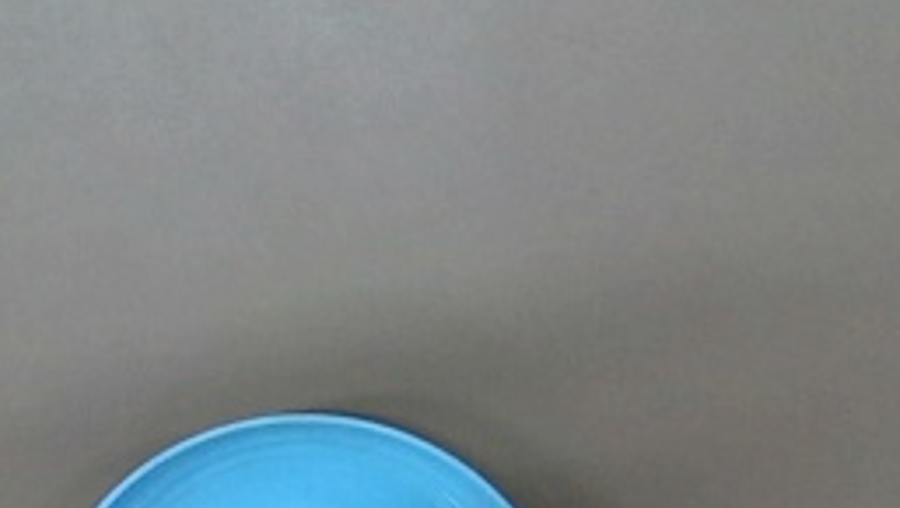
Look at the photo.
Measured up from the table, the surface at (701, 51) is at 0 millimeters.
